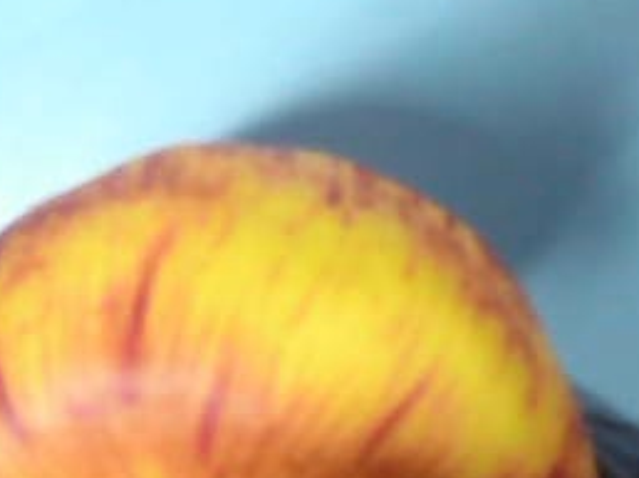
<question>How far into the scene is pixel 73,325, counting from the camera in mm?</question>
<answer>83 mm</answer>
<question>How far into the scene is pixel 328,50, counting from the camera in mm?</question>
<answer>148 mm</answer>
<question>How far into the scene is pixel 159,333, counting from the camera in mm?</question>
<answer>82 mm</answer>
